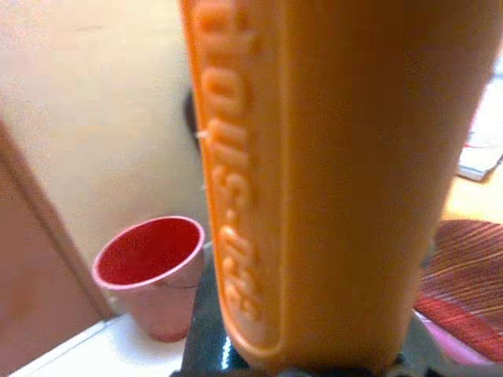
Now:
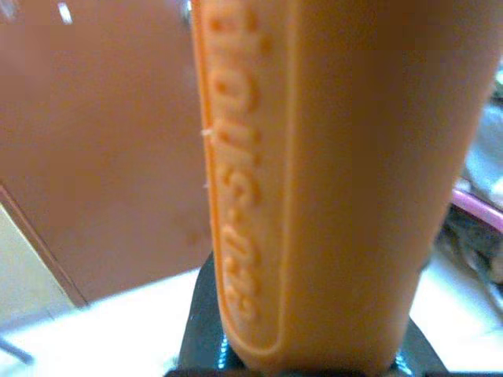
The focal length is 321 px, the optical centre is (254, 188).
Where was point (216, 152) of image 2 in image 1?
moved
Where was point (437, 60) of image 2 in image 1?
on the gripper
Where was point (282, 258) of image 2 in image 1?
moved
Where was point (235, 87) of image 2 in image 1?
moved
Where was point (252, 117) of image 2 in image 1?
moved
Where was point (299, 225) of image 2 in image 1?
moved
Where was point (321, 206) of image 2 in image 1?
moved
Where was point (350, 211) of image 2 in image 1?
moved
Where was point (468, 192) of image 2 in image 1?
hidden
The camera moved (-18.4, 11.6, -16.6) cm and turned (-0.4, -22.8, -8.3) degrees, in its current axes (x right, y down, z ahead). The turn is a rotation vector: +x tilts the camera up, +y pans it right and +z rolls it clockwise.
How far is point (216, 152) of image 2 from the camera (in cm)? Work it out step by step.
Match in image 1: it moved, so can't triangulate
Depth ≈ 5.4 cm
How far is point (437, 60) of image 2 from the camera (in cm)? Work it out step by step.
Match in image 1: it moves with the camera, so can't triangulate
Depth ≈ 3.9 cm
